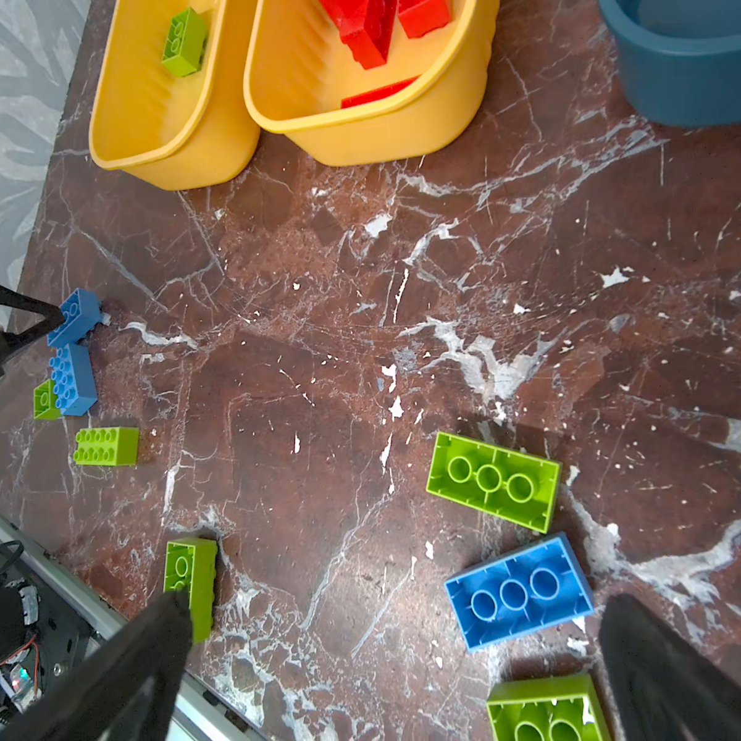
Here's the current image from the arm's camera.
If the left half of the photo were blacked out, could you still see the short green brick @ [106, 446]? No
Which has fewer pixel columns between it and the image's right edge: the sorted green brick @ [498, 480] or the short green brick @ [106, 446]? The sorted green brick
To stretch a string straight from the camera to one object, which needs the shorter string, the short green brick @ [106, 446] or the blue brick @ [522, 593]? The blue brick
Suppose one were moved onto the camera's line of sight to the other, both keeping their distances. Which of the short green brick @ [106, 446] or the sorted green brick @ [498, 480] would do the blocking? The sorted green brick
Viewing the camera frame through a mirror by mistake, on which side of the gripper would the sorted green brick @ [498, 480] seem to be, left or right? Left
